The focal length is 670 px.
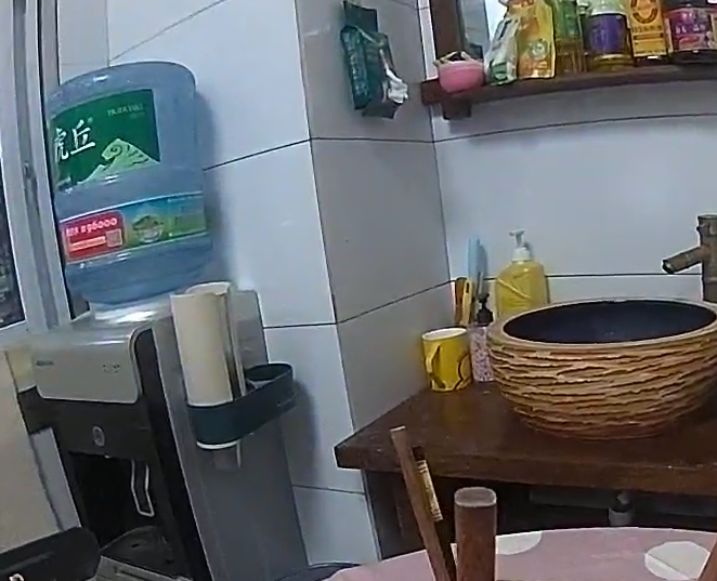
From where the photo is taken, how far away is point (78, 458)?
1.09 m

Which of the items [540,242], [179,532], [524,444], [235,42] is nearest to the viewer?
[524,444]

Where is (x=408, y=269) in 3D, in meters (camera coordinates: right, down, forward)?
(0.093, -0.039, 1.254)

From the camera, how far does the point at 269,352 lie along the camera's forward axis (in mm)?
1159

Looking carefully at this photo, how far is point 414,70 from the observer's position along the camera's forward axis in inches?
51.44

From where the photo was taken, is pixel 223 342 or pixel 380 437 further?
pixel 380 437

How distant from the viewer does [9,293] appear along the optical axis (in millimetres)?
1153

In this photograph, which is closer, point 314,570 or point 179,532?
point 179,532

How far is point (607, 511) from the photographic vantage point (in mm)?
1104

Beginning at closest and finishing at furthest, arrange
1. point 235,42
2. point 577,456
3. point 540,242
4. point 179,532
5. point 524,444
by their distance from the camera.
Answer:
1. point 577,456
2. point 524,444
3. point 179,532
4. point 235,42
5. point 540,242

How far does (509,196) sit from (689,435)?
62.7cm

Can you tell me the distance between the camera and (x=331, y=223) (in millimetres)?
1077

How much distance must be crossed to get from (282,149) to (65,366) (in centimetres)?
48.9

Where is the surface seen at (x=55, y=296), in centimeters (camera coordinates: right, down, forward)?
(-58.9, -1.4, 120.7)

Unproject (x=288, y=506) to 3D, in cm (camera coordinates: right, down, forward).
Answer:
(-13.6, 39.2, 118.0)

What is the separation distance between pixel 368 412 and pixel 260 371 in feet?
0.65

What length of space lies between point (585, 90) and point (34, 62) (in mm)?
1049

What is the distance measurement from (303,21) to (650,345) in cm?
73.0

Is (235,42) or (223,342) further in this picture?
(235,42)

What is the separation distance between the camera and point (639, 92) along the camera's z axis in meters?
1.11

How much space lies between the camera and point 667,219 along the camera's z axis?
112.3 cm

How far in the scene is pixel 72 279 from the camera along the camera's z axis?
1055 mm

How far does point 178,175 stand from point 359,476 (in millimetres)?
585
